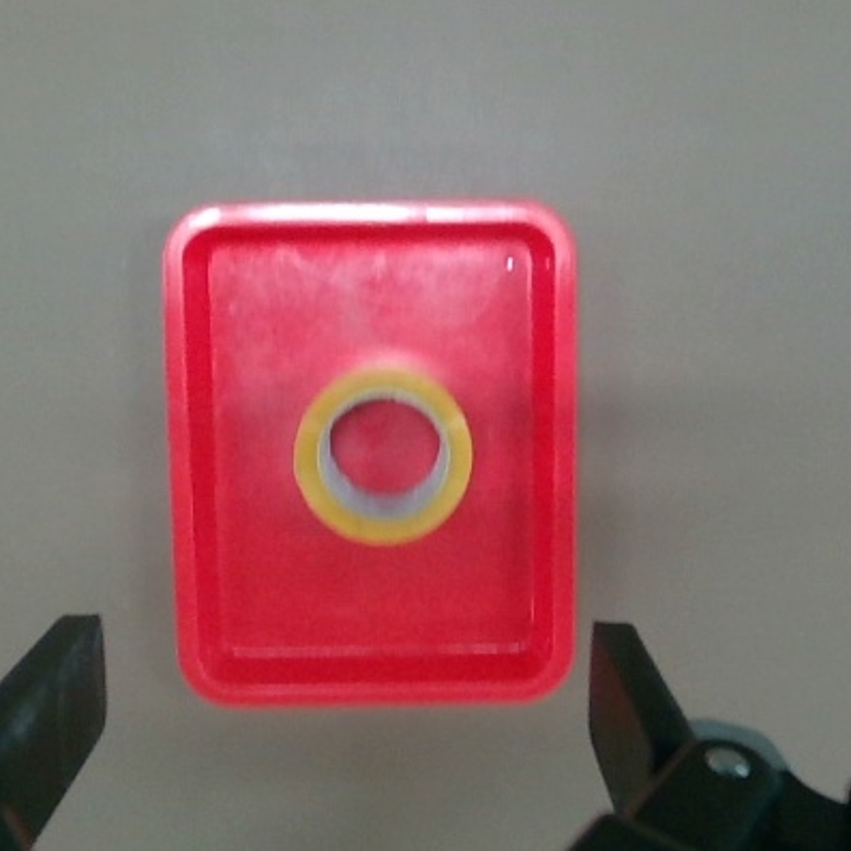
**By how much, and which way, is the tray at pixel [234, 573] off to the side of the gripper?**
left by 10.7 cm

**how far away is the tray from the camera in this shot**
57.4 cm

